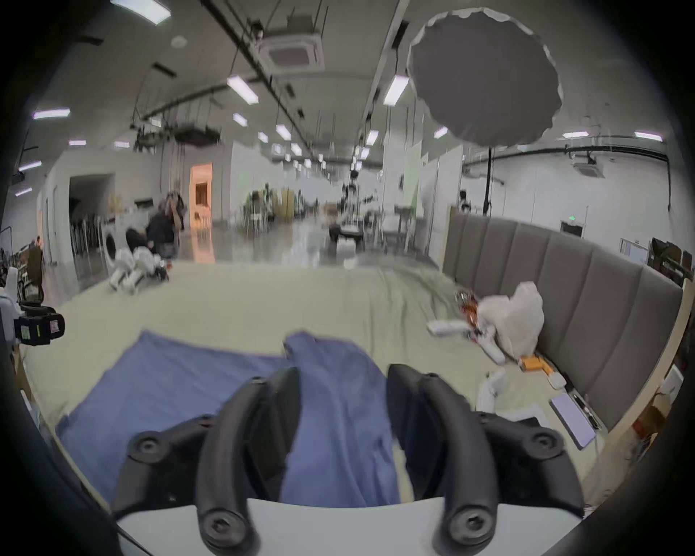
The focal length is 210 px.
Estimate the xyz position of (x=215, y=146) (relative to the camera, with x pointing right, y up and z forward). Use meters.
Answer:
(-4.531, 4.525, 5.138)

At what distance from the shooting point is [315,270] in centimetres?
101.6

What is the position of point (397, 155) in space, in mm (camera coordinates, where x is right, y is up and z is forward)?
(1415, 3513, 5124)

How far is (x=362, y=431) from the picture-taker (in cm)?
27.2

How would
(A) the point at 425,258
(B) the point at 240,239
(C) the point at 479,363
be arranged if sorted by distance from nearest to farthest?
1. (C) the point at 479,363
2. (A) the point at 425,258
3. (B) the point at 240,239

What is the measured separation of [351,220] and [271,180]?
3.808 m

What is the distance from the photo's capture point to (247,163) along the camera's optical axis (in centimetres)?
575.4

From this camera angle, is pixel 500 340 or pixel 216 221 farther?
pixel 216 221

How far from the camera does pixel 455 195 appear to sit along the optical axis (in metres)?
2.325

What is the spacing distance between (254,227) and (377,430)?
5.910 metres

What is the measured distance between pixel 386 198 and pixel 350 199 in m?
1.944

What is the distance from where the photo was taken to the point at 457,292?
2.649 ft

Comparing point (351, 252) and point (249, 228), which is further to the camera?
point (249, 228)

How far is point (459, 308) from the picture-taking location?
679 millimetres

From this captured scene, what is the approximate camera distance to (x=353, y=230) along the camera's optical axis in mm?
4051

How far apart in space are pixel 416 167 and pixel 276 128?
5438 millimetres

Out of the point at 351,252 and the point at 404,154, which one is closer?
the point at 351,252

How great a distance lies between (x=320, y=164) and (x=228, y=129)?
3.660 meters

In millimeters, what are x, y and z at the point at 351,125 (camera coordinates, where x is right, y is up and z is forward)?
(122, 5390, 5982)

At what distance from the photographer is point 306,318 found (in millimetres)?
589

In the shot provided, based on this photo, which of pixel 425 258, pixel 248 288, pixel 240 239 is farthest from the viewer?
pixel 240 239

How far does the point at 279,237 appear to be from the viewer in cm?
452.3

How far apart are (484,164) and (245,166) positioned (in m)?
8.931
